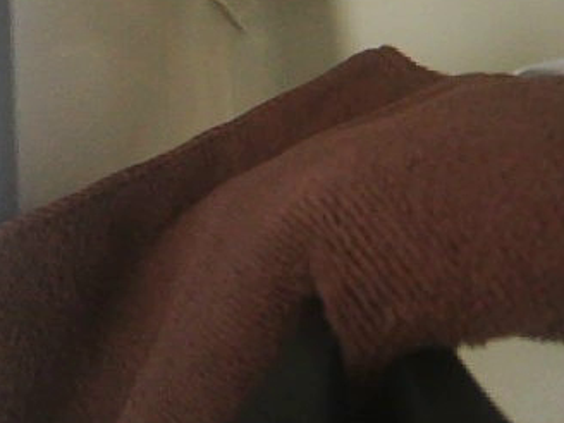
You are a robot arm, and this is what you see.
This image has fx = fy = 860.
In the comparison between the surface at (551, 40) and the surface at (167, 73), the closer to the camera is the surface at (167, 73).
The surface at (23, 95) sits 22.5 cm from the camera.
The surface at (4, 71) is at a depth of 22.1 cm.
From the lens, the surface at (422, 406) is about 8.8 cm away.
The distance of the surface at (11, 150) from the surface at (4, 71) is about 2.0 cm.
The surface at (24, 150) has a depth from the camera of 22.3 cm.
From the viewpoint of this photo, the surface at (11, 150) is 21.9 cm away.
